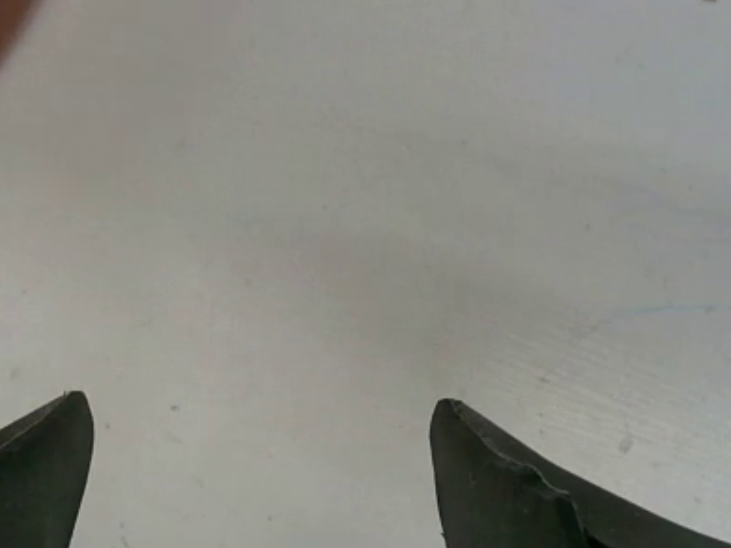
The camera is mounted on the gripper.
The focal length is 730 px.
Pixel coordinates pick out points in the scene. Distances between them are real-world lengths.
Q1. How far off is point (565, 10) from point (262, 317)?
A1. About 19.7 centimetres, straight-line.

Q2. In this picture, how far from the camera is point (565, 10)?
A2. Looks like 35.3 centimetres.

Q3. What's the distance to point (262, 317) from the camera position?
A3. 34.6 centimetres or so.

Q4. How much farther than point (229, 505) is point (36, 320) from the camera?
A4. Around 5.3 centimetres deeper.

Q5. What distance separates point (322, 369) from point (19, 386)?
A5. About 16.7 centimetres, straight-line.

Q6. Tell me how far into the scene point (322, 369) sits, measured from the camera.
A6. The depth is 33.1 centimetres.

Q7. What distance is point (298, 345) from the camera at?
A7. About 33.7 centimetres.

